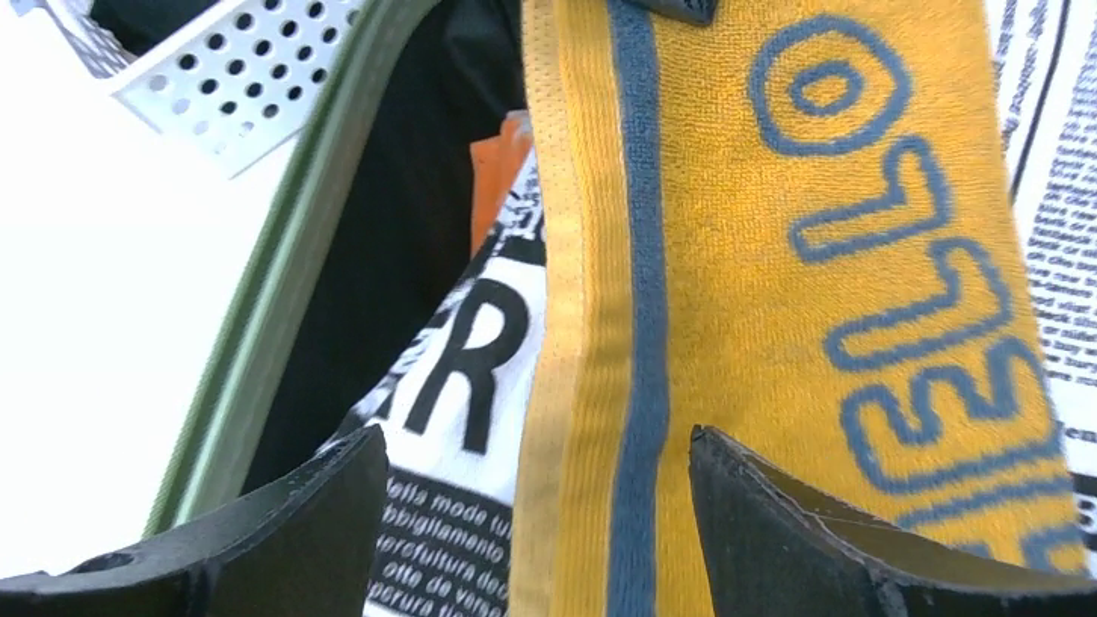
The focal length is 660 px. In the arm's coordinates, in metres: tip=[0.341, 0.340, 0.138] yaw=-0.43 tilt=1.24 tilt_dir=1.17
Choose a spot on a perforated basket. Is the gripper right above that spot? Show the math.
Perforated basket: pixel (219, 86)
Spot straight below the gripper: (541, 451)
Offset right in the picture: about -0.152 m
Offset up in the picture: about 0.185 m
Picture right, in the arm's axes = (cos(yaw), sin(yaw)) = (cos(-0.43), sin(-0.43)) = (0.909, -0.417)
Picture up, in the arm's axes = (-sin(yaw), cos(yaw)) = (0.417, 0.909)
Move = offset right * picture right + offset up * picture up = -0.152 * (0.909, -0.417) + 0.185 * (0.417, 0.909) = (-0.061, 0.232) m
Goal = tip + move = (0.341, 0.340) + (-0.061, 0.232) = (0.280, 0.572) m
Distance to move = sqrt((-0.061)^2 + 0.232^2) = 0.240 m
Lined up (within 0.02 m)? 0.240 >= 0.02, so no
